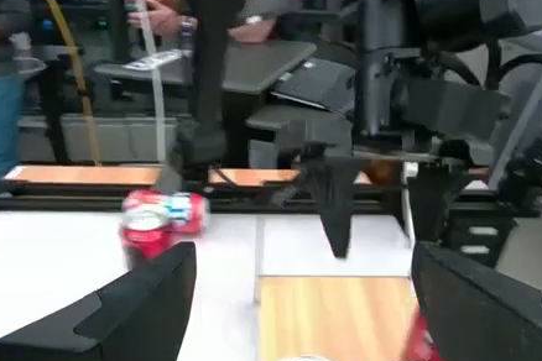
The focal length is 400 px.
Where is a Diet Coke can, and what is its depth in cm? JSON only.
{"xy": [146, 235], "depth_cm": 46.5}
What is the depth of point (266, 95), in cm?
102.8
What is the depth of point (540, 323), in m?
0.063
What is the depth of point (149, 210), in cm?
49.4
